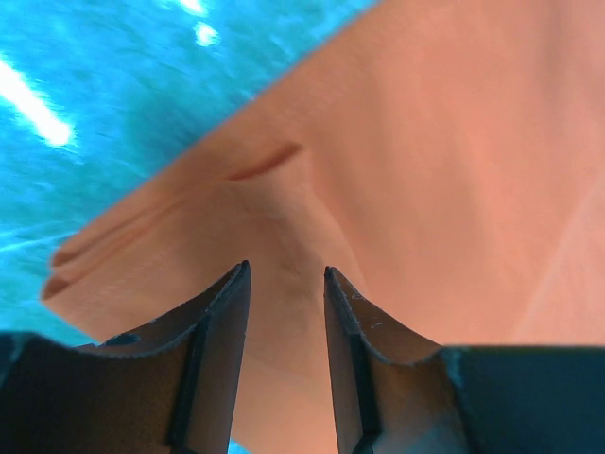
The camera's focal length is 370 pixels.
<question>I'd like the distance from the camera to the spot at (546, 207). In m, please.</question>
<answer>It's about 0.22 m away.</answer>
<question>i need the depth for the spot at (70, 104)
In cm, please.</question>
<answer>About 12 cm.</answer>
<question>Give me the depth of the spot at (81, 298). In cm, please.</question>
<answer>About 14 cm from the camera.</answer>
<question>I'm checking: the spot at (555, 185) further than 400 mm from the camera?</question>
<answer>no</answer>
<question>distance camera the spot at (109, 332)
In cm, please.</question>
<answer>That's 15 cm.</answer>
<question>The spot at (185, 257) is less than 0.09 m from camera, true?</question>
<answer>no</answer>
